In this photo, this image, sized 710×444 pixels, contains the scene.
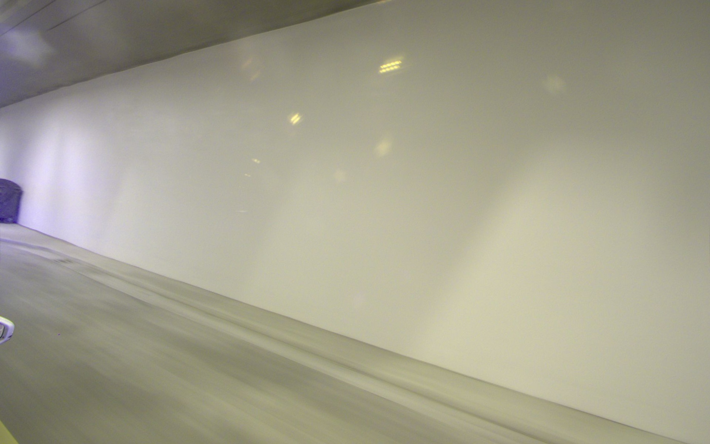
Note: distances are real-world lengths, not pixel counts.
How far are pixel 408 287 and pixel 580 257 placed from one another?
1.82 meters

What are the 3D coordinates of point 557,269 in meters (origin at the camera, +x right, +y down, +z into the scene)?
(1.97, 0.36, 3.59)

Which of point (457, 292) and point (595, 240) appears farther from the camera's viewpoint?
point (457, 292)

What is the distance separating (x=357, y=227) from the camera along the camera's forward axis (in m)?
4.90

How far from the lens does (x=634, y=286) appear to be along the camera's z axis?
3.28 metres

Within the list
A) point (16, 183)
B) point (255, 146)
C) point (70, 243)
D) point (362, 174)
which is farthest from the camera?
point (16, 183)

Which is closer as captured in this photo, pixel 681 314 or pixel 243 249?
pixel 681 314

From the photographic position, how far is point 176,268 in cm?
705

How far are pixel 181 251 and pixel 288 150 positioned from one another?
3.11 m

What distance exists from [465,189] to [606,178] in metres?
1.32

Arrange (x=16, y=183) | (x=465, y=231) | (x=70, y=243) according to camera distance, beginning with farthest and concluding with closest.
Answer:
(x=16, y=183), (x=70, y=243), (x=465, y=231)

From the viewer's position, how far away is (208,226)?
21.7ft

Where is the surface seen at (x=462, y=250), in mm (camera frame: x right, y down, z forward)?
(1202, 203, 4123)

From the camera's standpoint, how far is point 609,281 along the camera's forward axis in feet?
11.1

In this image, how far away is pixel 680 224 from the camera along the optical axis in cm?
313

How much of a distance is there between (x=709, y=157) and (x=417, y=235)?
269cm

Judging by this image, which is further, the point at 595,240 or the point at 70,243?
the point at 70,243

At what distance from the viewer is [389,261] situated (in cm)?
460

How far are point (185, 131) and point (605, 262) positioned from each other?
280 inches

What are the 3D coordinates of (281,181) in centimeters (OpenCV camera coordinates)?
(-116, -75, 567)

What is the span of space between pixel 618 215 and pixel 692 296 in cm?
84

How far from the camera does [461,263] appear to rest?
413 cm

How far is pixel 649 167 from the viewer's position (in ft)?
10.7
